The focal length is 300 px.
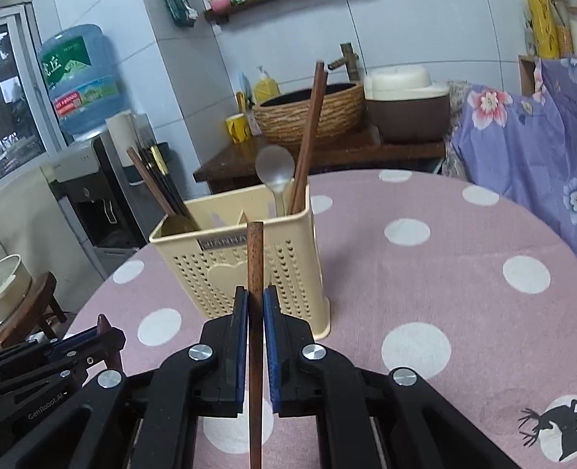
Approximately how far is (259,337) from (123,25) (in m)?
1.124

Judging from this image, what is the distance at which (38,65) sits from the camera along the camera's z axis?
70.5 cm

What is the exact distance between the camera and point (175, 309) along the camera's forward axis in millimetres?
386

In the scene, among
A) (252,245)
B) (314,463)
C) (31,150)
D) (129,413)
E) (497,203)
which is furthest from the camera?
(31,150)

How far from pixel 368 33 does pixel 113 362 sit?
3.993 feet

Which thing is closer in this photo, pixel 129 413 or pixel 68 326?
pixel 129 413

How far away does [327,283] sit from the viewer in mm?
367

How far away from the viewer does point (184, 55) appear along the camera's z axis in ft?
2.895

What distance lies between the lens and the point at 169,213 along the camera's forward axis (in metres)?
0.273

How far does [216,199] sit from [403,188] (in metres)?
0.371

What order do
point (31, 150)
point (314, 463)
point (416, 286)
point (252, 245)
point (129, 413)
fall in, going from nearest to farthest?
point (129, 413) → point (252, 245) → point (314, 463) → point (416, 286) → point (31, 150)

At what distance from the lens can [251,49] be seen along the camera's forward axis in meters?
1.059

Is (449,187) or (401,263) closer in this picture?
(401,263)

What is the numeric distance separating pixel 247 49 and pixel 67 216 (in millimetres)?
1022

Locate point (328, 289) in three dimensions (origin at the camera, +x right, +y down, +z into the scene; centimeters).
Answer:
(5.0, 6.7, 35.9)

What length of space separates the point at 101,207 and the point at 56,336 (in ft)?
1.874

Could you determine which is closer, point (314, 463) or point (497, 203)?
point (314, 463)

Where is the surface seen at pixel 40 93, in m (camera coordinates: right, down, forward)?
(-0.976, -0.563, 0.759)

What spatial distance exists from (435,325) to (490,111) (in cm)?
61.5

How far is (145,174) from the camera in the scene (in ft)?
0.856

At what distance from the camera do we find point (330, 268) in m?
0.389

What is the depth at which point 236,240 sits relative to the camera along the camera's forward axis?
229mm

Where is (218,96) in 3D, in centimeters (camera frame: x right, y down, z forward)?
(-27.7, -56.5, 108.7)
